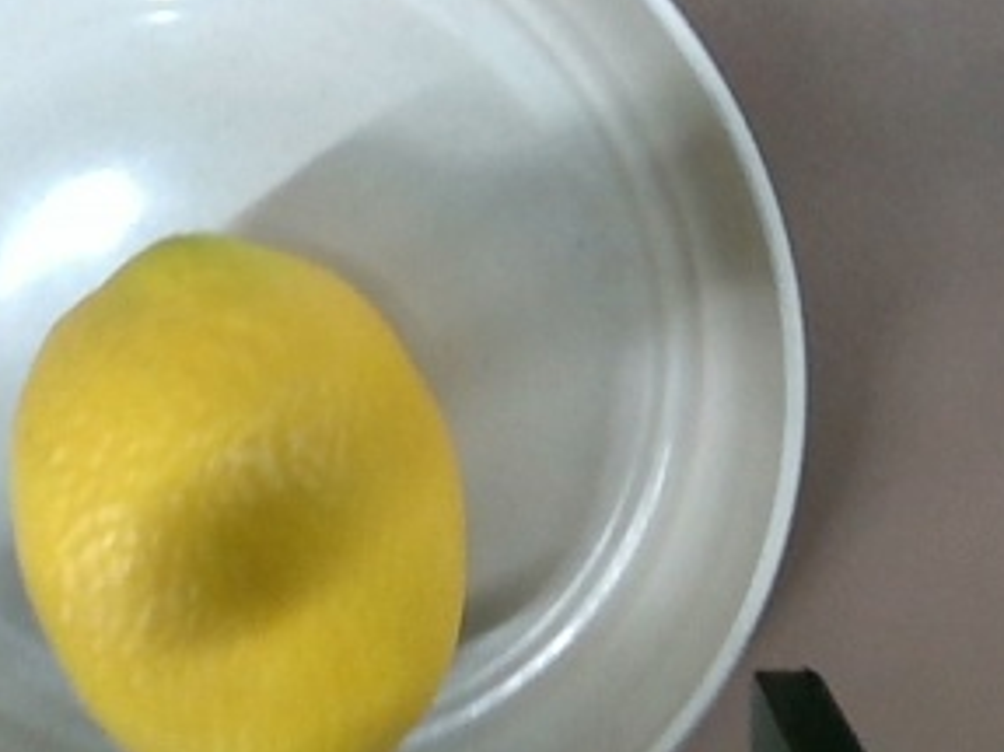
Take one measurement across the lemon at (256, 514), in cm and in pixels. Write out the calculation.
Actual span ≈ 6.0 cm
Endpoints: (15, 514), (463, 514)
Span in pixels = 463 − 15 = 448 px
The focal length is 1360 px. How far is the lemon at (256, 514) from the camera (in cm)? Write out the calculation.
Distance = focal length × actual span / span in pixels = 1360 × 6.0 / 448 = 18.2 cm
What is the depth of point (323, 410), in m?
0.175
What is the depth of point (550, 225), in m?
0.212
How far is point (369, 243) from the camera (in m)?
0.218
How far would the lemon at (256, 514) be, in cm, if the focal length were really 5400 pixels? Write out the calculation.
Distance = focal length × actual span / span in pixels = 5400 × 6.0 / 448 = 72.3 cm
